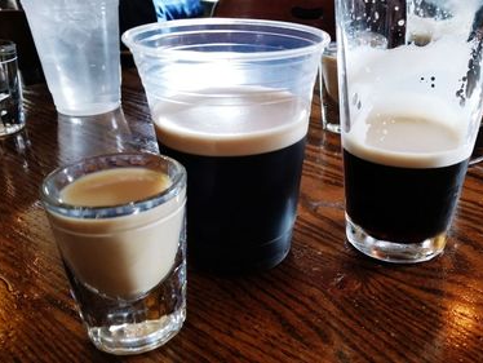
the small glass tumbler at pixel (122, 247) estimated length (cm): 7.0
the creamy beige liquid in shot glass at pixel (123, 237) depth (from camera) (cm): 28.4
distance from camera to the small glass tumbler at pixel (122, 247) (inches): 11.3
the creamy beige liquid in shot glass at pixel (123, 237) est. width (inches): 1.8
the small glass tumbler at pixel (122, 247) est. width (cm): 4.4
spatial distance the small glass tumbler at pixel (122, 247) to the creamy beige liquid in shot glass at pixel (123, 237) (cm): 0.4
